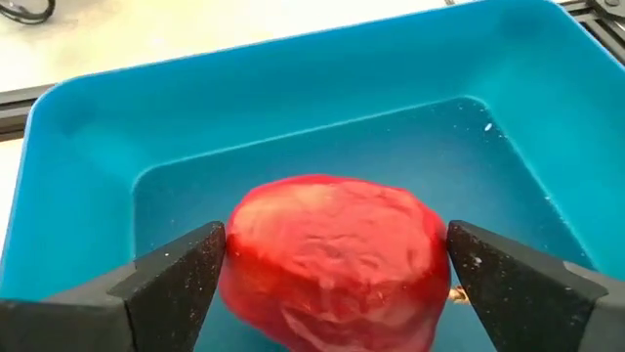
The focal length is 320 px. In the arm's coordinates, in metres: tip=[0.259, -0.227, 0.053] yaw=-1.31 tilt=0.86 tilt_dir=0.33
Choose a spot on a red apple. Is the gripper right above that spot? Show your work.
Red apple: at (332, 255)
Where the gripper would land: (342, 231)
Error right in the image ≈ -0.003 m
Error up in the image ≈ -0.011 m
Image right, in the arm's axes = (cos(yaw), sin(yaw)) = (cos(-1.31), sin(-1.31)) = (0.258, -0.966)
Image up, in the arm's axes = (-sin(yaw), cos(yaw)) = (0.966, 0.258)
Move = error right × image right + error up × image up = -0.003 × (0.258, -0.966) + (-0.011) × (0.966, 0.258) = (-0.011, 0.000) m
Target = tip + move = (0.259, -0.227) + (-0.011, 0.000) = (0.248, -0.227) m
Length of the move = √((-0.011)² + 0.000²) = 0.011 m
Lined up (within 0.02 m)? 0.011 < 0.02, so yes
